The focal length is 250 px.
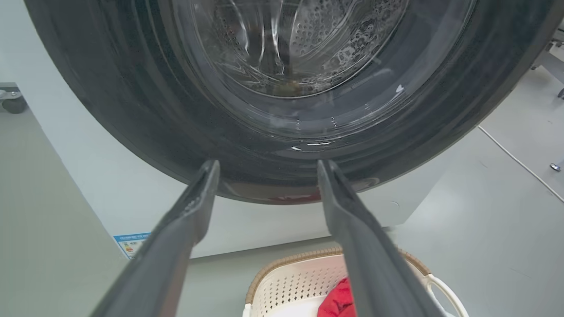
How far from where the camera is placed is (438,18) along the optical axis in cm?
29.3

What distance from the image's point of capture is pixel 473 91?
0.311m

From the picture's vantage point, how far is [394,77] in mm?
333

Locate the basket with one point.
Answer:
(292, 282)

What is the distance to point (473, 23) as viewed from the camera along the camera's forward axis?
28.1cm

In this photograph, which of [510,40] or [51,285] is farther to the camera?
[51,285]

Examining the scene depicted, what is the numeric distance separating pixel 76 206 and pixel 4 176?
211mm

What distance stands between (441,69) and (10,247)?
792 millimetres

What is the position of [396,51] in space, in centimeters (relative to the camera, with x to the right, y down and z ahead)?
(14.7, -13.8, 32.5)

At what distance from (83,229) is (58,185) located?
0.149 m

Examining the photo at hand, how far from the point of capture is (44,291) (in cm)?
40.0

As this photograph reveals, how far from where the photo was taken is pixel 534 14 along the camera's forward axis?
27.0 cm

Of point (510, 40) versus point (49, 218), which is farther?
point (49, 218)

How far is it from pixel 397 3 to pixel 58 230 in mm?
712

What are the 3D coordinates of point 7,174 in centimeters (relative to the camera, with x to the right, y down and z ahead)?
(-65.8, 4.0, 53.2)

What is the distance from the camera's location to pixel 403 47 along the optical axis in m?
0.321

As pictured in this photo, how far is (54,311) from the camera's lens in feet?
1.257

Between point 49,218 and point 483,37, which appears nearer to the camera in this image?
point 483,37
